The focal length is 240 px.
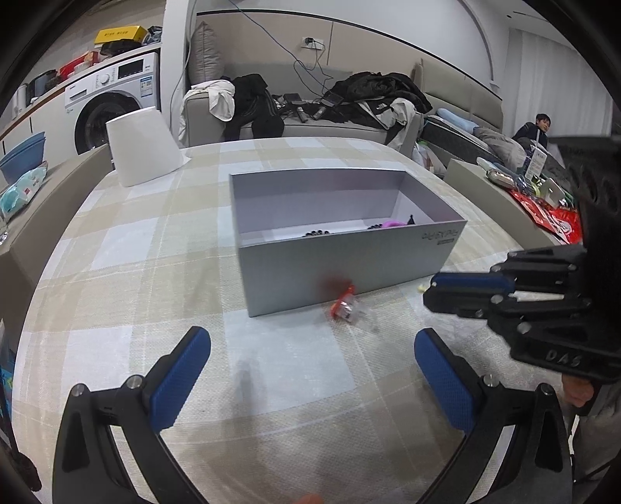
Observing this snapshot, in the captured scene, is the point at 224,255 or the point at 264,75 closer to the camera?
the point at 224,255

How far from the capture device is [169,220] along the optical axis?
23.2 centimetres

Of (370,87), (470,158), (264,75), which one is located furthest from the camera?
(470,158)

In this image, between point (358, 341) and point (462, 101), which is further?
point (462, 101)

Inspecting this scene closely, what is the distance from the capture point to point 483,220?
322mm

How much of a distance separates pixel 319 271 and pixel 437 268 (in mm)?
128

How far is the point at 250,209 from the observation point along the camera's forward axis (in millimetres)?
207

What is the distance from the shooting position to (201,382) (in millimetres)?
121

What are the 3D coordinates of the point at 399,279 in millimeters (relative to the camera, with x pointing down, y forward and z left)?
(13, 191, -75)

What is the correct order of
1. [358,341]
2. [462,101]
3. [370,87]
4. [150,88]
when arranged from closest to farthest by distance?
[358,341] < [150,88] < [370,87] < [462,101]

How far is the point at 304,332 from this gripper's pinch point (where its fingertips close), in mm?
28

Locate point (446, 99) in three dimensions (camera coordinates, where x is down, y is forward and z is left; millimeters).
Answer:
(-1637, 1664, -1344)

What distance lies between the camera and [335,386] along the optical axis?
0.130m

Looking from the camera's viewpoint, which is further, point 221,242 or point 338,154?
point 338,154

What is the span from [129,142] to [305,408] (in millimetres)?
403

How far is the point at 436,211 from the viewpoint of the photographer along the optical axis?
8.01 inches

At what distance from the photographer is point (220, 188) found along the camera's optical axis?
11.51 inches

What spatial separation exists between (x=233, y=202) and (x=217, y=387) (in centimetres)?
11.7

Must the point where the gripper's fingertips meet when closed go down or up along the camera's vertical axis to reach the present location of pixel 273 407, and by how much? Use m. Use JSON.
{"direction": "down", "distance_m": 0.046}

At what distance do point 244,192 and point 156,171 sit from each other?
241mm

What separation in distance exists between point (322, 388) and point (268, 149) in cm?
42.7

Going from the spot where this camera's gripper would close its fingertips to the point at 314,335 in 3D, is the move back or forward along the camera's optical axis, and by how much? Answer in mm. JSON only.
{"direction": "forward", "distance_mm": 25}

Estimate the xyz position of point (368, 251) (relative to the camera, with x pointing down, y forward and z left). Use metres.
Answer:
(-0.008, 0.151, -0.037)

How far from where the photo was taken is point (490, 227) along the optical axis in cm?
30.9

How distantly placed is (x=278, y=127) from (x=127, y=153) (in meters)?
0.889

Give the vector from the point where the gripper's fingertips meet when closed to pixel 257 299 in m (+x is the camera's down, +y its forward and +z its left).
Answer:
(-0.012, 0.018, 0.034)

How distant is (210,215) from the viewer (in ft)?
0.801
